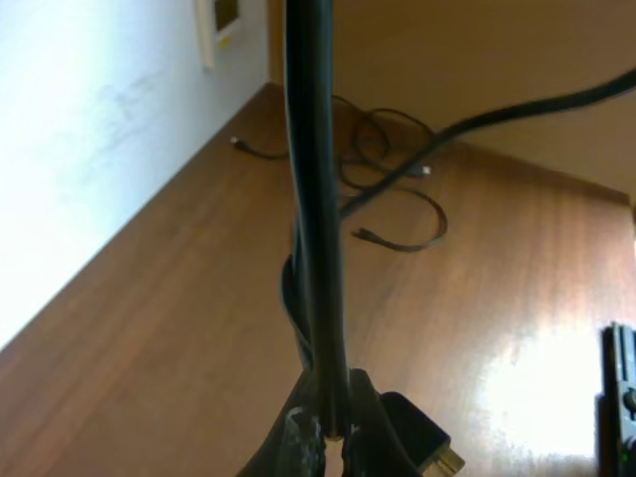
Operator: How far is the spot at pixel 616,375 from me, looking through this camera? Answer in a sentence.
Robot: I'd say 21.9 in.
Operator: Tell me how far into the scene the spot at pixel 210,382 sits, measured from the camera. Tell me briefly.
Robot: Looks like 21.3 in.
Operator: depth from camera for the spot at pixel 410,167
Tell me briefly.
Robot: About 31.7 in.
